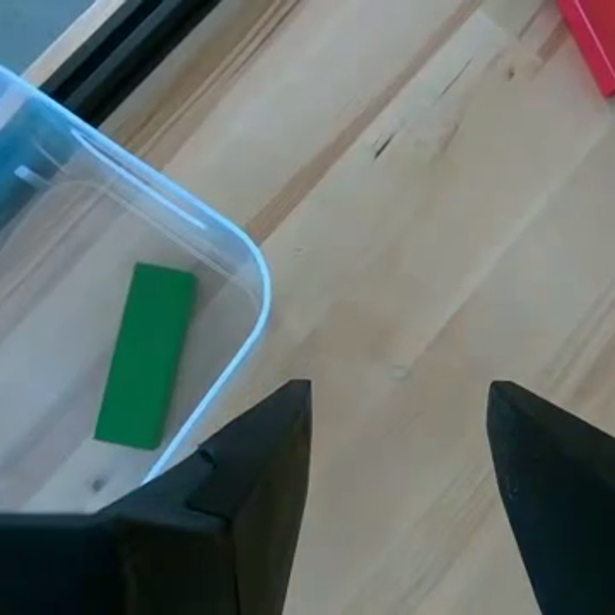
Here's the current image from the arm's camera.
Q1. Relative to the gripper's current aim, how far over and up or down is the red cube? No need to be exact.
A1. 108 mm right, 95 mm up.

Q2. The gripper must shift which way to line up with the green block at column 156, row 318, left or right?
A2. Left.

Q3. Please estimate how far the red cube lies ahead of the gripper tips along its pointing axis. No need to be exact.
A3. 193 mm.

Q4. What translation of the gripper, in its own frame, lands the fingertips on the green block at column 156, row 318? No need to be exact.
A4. 97 mm left, 27 mm down, 123 mm forward.

